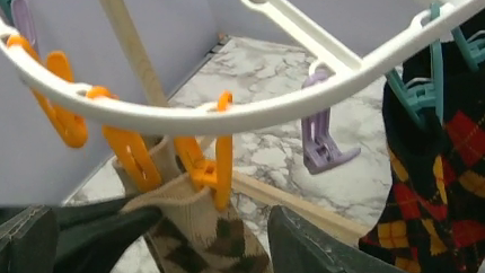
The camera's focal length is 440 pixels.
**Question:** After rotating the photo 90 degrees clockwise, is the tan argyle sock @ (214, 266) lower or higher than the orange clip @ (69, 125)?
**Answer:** lower

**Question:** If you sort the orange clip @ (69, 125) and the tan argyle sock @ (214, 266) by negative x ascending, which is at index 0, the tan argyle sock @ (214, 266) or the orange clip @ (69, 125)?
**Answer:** the tan argyle sock

